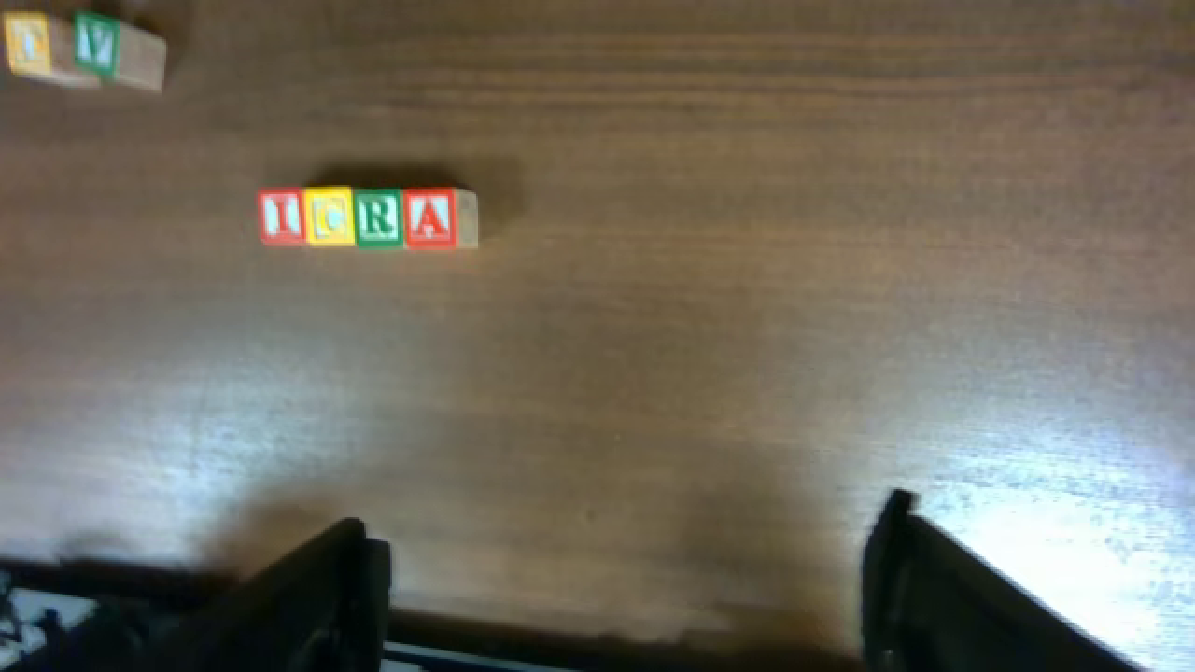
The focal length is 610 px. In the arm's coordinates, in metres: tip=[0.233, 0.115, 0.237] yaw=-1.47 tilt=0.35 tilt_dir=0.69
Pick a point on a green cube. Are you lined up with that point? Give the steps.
Green cube: pixel (376, 202)
Spot straight below the gripper: (684, 338)
Error right in the image ≈ -0.164 m
Error up in the image ≈ 0.074 m
Image right, in the arm's axes = (cos(yaw), sin(yaw)) = (cos(-1.47), sin(-1.47)) = (0.101, -0.995)
Image up, in the arm's axes = (-sin(yaw), cos(yaw)) = (0.995, 0.101)
Move = error right * image right + error up * image up = -0.164 * (0.101, -0.995) + 0.074 * (0.995, 0.101) = (0.057, 0.171) m
Target = tip + move = (0.233, 0.115) + (0.057, 0.171) = (0.290, 0.286) m
Distance to move = sqrt(0.057^2 + 0.171^2) = 0.180 m
Lined up (within 0.02 m)? 0.180 >= 0.02, so no
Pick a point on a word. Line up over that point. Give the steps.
Word: pixel (318, 215)
Spot straight below the gripper: (684, 338)
Error right in the image ≈ -0.200 m
Error up in the image ≈ 0.067 m
Image right, in the arm's axes = (cos(yaw), sin(yaw)) = (cos(-1.47), sin(-1.47)) = (0.101, -0.995)
Image up, in the arm's axes = (-sin(yaw), cos(yaw)) = (0.995, 0.101)
Move = error right * image right + error up * image up = -0.200 * (0.101, -0.995) + 0.067 * (0.995, 0.101) = (0.046, 0.206) m
Target = tip + move = (0.233, 0.115) + (0.046, 0.206) = (0.279, 0.321) m
Distance to move = sqrt(0.046^2 + 0.206^2) = 0.211 m
Already lined up (within 0.02 m)? 0.211 >= 0.02, so no
